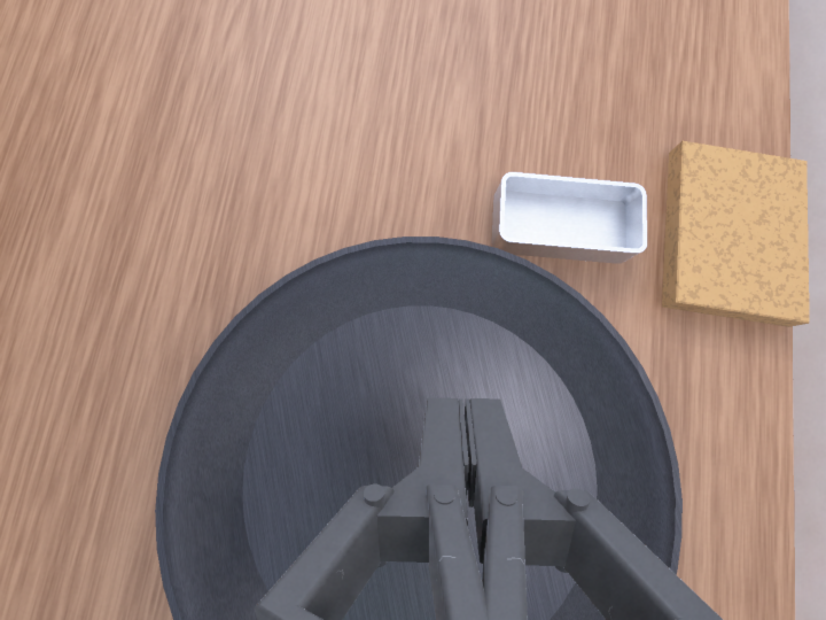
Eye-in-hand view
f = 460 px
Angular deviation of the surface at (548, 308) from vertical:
59°
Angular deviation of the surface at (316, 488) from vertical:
90°
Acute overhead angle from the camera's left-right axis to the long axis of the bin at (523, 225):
4°
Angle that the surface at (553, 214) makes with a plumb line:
90°
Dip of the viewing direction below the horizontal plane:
79°
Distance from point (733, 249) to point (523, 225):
11.8 cm
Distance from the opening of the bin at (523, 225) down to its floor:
1.9 cm
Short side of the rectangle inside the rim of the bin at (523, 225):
3.6 cm
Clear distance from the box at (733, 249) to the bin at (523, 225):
2.1 cm
